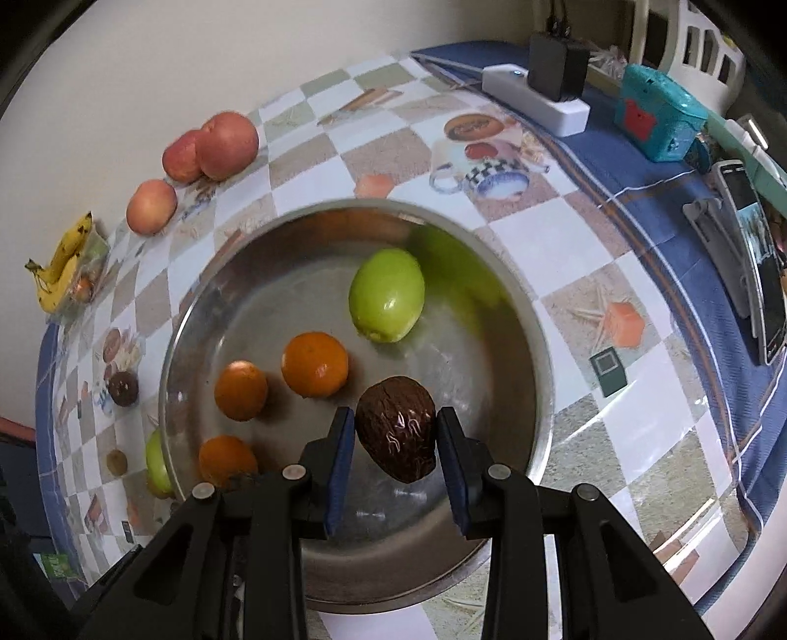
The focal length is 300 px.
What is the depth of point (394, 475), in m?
0.114
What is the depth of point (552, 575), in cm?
10.4
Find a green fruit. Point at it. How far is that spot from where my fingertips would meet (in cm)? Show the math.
Where the fingertips would meet: at (394, 421), depth ≈ 12.9 cm
Green fruit: at (386, 290), depth ≈ 14.0 cm
Forward = object depth − fingertip depth = 14.0 − 12.9 = 1.1 cm
Right of the fingertips ≈ -0.4 cm
Down from the fingertips ≈ -5.9 cm
Straight-line distance = √(forward² + right² + down²) = √(1.1² + (-0.4)² + (-5.9)²) = 6.0 cm
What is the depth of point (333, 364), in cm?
14.4
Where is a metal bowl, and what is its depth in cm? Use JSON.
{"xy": [476, 347], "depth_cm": 15.1}
